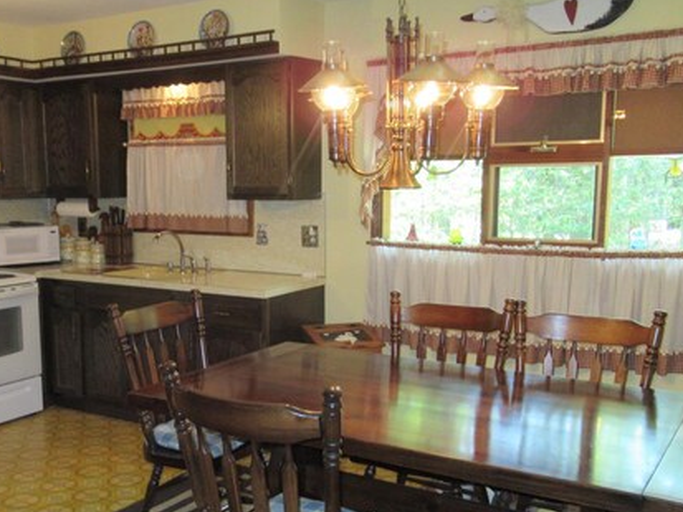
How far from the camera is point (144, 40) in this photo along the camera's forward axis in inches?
192

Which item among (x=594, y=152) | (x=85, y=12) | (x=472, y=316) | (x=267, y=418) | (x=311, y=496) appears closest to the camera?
(x=267, y=418)

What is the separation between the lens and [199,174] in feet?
16.5

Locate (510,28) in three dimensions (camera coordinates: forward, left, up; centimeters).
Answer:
(407, -84, 113)

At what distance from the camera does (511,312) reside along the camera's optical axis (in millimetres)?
3024

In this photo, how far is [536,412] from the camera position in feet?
7.88

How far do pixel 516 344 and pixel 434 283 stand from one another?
1.39 metres

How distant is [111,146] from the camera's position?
17.2 feet

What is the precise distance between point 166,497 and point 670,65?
3.06 meters

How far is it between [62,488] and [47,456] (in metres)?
0.49

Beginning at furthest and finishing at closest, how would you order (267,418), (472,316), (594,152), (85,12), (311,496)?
(85,12) → (594,152) → (472,316) → (311,496) → (267,418)

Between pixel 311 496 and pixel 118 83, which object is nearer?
pixel 311 496

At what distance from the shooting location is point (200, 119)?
5.04 meters

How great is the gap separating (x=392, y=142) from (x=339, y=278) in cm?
225

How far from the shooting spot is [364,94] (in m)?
2.60

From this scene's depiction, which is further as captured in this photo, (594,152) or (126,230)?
(126,230)

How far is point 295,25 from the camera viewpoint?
14.7ft

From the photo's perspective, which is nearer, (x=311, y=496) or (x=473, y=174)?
(x=311, y=496)

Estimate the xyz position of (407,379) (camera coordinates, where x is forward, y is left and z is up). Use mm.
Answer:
(2765, -232, -437)

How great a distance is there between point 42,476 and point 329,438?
2591mm

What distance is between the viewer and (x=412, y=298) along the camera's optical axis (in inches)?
174

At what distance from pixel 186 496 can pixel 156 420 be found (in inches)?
29.4

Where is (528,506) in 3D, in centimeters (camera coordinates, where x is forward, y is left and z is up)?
(307, -73, -98)
